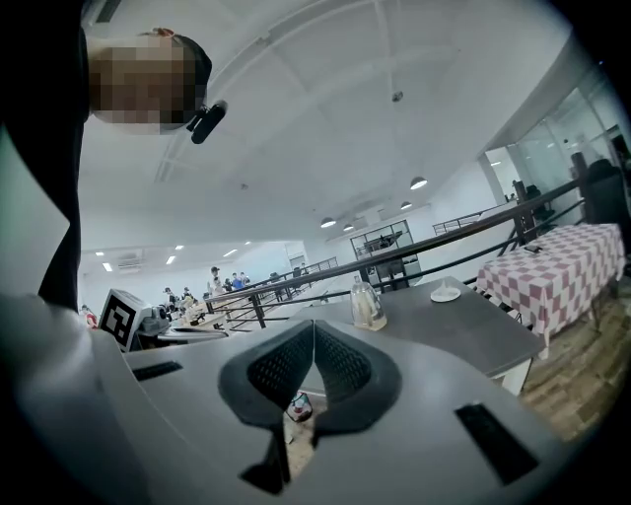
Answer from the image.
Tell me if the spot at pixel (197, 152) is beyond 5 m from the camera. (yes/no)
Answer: No
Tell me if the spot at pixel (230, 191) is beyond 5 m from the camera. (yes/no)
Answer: No
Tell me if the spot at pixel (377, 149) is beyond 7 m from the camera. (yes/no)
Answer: No
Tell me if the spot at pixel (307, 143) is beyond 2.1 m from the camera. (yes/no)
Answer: Yes
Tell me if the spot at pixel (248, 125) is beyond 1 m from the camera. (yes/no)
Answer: Yes
